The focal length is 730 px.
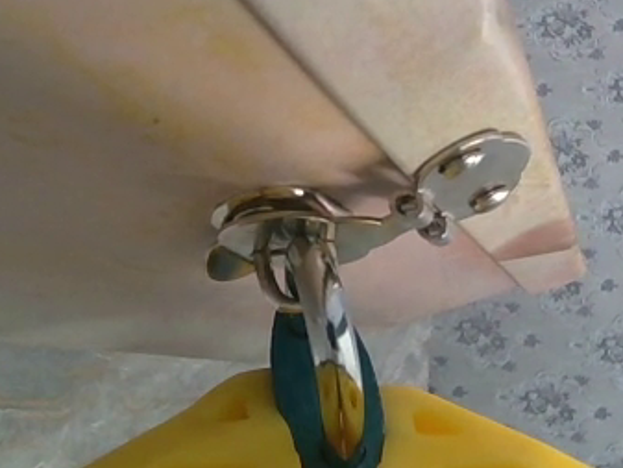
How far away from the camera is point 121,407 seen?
0.846 ft

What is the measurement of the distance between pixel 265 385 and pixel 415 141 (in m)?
0.037

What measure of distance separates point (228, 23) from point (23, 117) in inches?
0.97

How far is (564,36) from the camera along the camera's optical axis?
64.2cm

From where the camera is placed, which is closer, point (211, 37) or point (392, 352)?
point (211, 37)

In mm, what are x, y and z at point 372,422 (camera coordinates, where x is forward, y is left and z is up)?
(79, -6, -20)

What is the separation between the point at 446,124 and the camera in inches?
2.72

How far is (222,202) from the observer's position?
0.284 ft

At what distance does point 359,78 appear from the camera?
6.1cm

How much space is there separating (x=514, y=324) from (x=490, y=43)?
0.660 metres

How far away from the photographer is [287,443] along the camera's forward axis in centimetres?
7.8

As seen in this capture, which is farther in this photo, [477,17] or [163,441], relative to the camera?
[163,441]

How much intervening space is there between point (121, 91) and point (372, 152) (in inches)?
1.02

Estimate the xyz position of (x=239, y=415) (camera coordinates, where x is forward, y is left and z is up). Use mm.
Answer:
(85, 8, -20)

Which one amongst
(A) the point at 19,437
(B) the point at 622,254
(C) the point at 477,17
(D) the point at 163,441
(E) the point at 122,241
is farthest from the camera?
(B) the point at 622,254

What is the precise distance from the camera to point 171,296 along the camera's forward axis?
125 millimetres

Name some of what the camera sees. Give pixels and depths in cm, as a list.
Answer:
- padlock (320,385): 7.9 cm
- hasp (366,209): 8.8 cm

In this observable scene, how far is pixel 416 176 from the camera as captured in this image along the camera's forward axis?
7.6 cm
